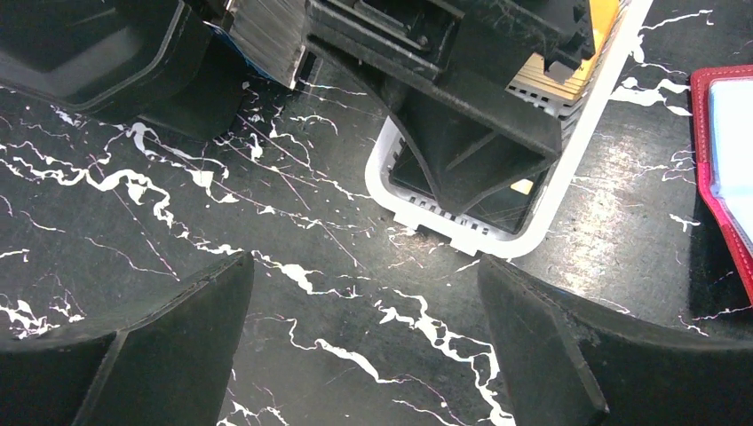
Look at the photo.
[request] how far do I still have to push forward to be even with the red card holder at 704,75
[reply] About 13.1 cm
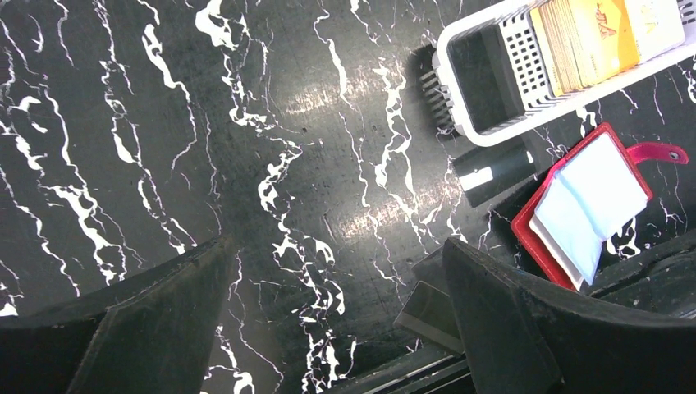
[request] how far do I still have to push forward to be even with the red card holder at 646,151
[reply] About 19.1 cm
